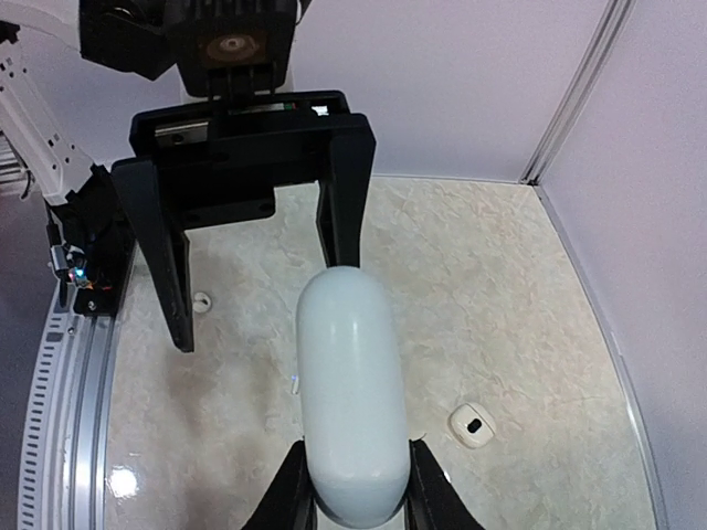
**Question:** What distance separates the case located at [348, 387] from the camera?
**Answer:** 76 mm

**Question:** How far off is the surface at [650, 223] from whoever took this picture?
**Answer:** 445 mm

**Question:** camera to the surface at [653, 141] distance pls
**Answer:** 420 mm

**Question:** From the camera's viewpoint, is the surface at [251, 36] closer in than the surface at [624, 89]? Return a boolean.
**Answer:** true

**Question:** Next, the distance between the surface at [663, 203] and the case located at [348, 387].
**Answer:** 577 mm

